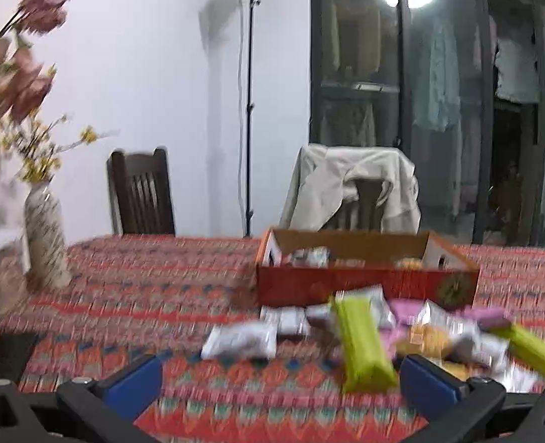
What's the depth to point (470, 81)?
That's 2.385 m.
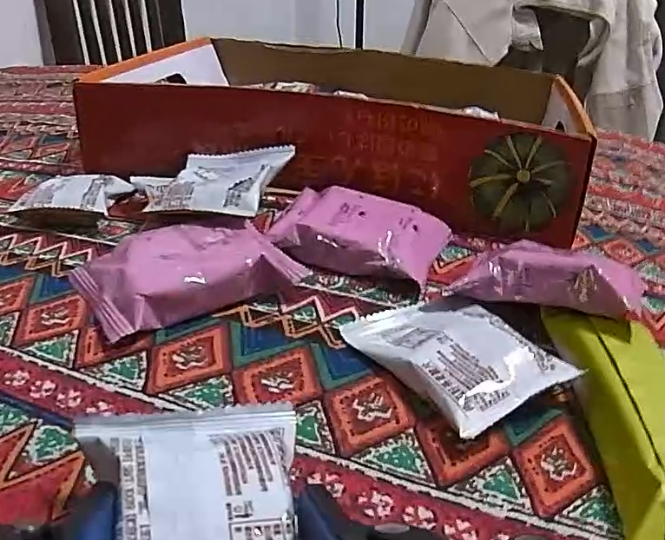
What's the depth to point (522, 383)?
That's 0.216 m.
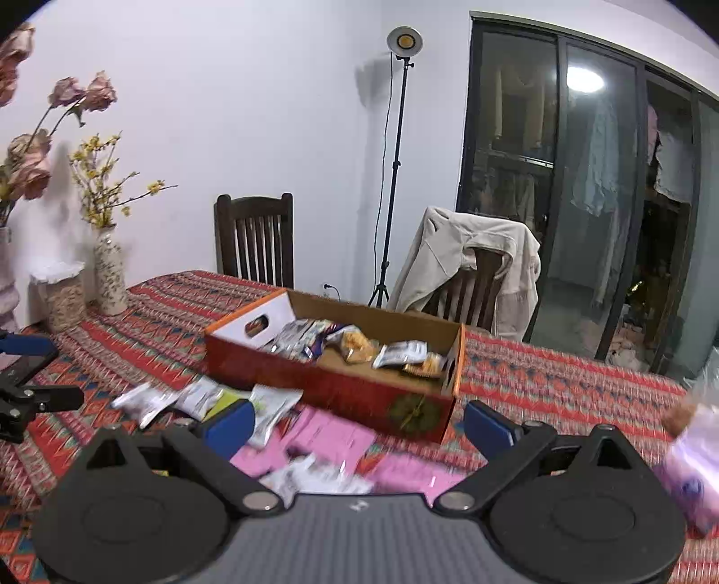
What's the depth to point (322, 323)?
That's 0.541 m.
